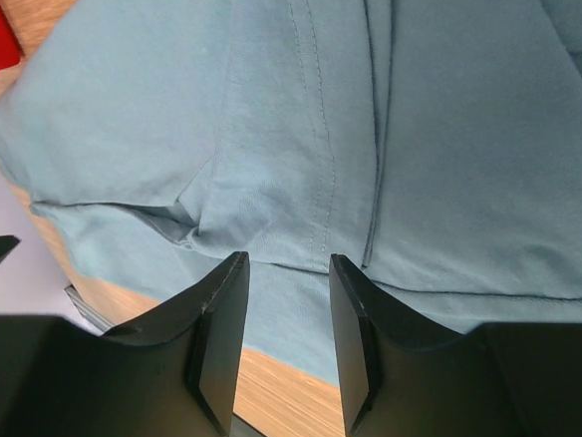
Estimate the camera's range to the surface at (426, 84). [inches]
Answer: 5 inches
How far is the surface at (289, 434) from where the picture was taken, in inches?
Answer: 16 inches
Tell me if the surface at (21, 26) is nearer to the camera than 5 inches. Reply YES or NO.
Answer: NO
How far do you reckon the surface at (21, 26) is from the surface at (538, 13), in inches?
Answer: 13 inches
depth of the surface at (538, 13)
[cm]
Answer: 10 centimetres
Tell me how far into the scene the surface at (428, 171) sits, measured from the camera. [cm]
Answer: 13 centimetres
